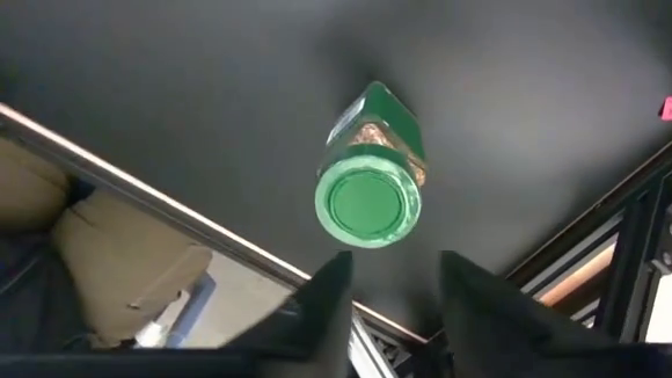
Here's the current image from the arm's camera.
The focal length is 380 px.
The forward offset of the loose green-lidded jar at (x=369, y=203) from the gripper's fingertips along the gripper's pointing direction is 0.049 meters.
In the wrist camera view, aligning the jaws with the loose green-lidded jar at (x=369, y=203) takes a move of 0.011 meters to the left and 0.003 meters up.
